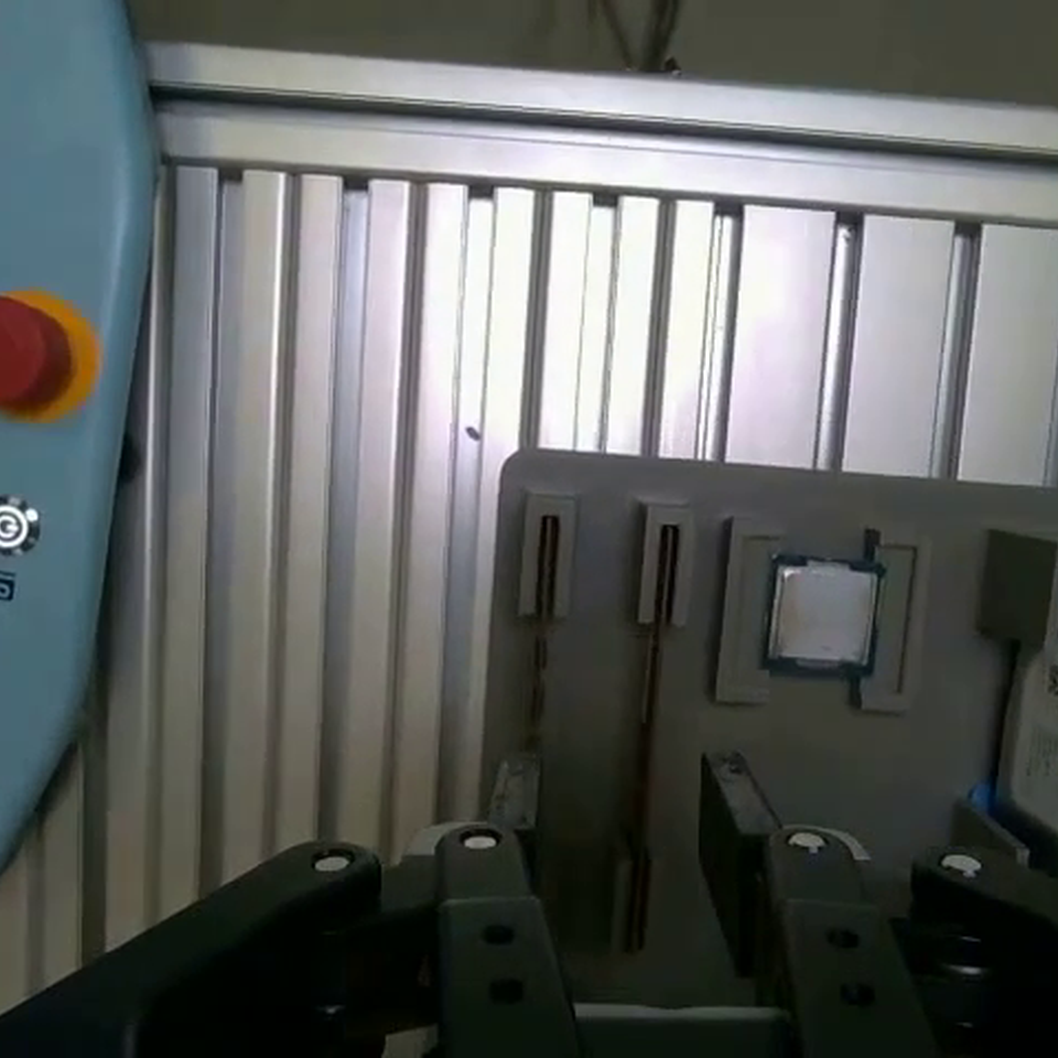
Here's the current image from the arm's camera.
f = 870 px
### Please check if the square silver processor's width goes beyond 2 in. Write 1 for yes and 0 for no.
0

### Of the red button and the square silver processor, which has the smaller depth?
The red button

